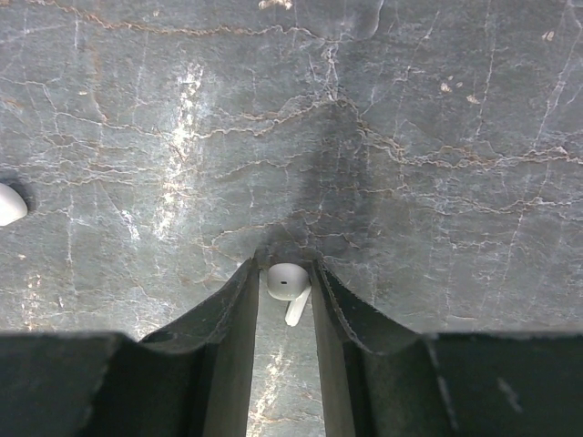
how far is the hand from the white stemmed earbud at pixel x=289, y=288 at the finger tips About 8 mm.
